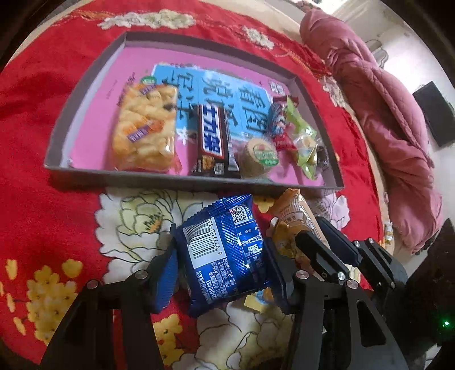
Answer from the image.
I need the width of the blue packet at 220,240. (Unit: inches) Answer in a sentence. The blue packet at 220,240 has a width of 2.0 inches.
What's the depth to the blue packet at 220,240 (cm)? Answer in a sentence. The blue packet at 220,240 appears at a camera distance of 10.3 centimeters.
